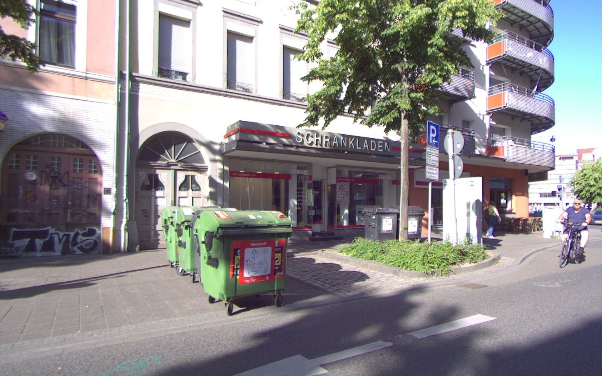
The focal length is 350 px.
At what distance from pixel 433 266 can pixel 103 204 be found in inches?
370

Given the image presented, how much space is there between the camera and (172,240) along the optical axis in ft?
25.1

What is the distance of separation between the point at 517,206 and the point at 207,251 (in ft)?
76.6

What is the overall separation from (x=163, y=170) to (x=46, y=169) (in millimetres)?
3223

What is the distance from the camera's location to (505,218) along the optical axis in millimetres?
20055

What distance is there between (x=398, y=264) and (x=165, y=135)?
10.4 meters

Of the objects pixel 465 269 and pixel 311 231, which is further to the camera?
pixel 311 231

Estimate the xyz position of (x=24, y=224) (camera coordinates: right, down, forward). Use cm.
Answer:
(-777, 98, 965)

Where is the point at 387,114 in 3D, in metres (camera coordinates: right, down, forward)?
(2.54, -2.06, 10.44)

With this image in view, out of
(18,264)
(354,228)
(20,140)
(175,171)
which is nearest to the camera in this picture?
(18,264)

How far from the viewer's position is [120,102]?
426 inches

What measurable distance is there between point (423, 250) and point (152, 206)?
8438 mm

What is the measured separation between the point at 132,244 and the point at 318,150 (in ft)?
22.6

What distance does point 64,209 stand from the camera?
33.4 ft

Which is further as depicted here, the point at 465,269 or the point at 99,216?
the point at 99,216

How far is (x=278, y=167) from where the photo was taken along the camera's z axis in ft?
46.9

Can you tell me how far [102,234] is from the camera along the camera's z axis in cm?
1037

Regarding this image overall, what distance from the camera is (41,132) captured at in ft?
32.5

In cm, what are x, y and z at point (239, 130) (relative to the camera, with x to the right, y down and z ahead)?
(-200, -179, 1146)

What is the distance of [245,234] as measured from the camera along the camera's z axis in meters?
5.04

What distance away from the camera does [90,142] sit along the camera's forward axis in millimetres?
10295

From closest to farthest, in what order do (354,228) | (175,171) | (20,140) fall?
1. (20,140)
2. (175,171)
3. (354,228)

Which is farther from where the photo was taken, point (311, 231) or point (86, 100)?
point (311, 231)
